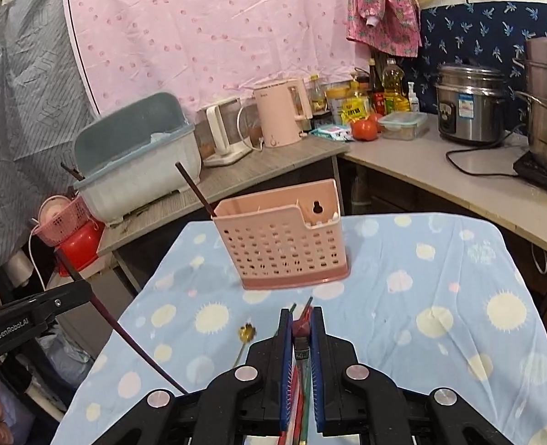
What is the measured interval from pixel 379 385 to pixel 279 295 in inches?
15.23

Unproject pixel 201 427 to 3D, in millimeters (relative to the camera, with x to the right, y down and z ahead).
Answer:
(-18, 46, 51)

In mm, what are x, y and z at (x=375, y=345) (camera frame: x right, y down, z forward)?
(125, 153, 312)

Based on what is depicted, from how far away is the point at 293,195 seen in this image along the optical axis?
1.441ft

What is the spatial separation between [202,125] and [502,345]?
1.068 meters

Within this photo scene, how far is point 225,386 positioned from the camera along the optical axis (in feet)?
0.220

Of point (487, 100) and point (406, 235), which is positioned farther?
point (487, 100)

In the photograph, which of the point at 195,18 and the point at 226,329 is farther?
the point at 195,18

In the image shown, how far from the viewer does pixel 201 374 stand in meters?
0.346

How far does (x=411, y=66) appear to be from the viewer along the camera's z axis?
1.089 metres

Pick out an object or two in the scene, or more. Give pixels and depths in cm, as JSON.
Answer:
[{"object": "chopsticks", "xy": [296, 426], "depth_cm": 25.0}, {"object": "spoon", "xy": [248, 333], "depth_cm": 38.2}]

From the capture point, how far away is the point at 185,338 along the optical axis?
41.3 centimetres

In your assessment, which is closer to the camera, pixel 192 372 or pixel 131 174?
pixel 192 372

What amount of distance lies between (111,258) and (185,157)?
1.258ft

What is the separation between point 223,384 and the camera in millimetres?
68

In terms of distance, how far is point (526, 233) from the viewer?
357 millimetres

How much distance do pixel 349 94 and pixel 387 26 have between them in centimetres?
41.9

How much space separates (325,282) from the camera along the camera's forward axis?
438mm
